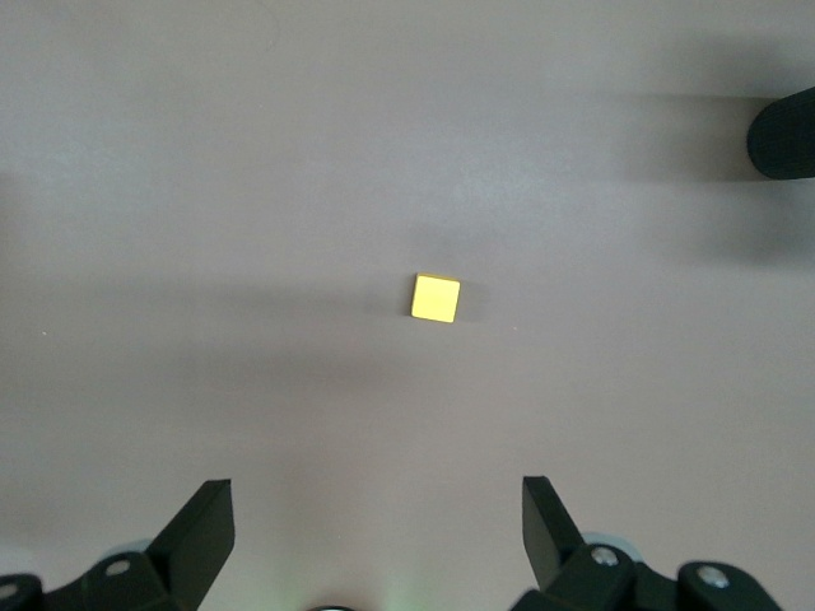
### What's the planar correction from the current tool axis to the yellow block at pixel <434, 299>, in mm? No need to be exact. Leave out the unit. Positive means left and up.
[-43, +20]

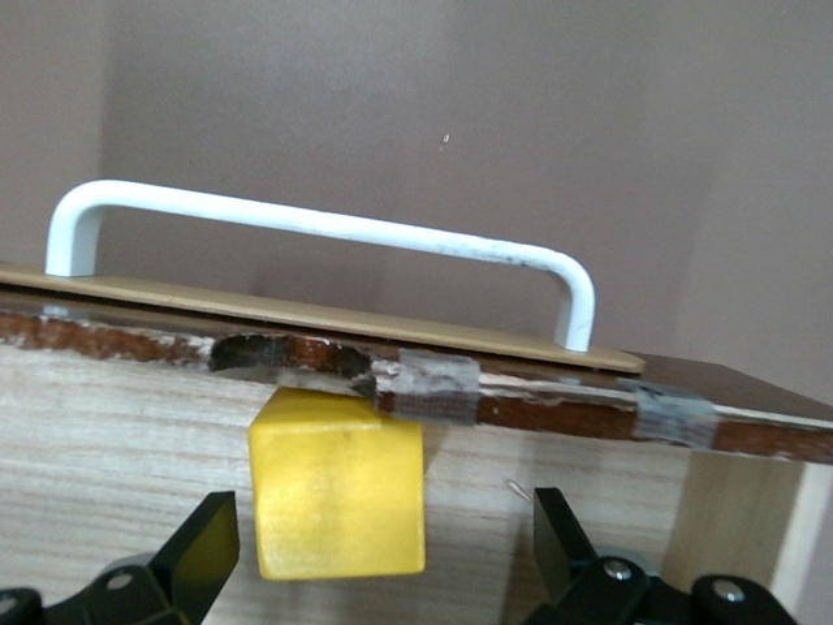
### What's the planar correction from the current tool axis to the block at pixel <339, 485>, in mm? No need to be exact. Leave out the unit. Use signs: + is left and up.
[+11, +17]

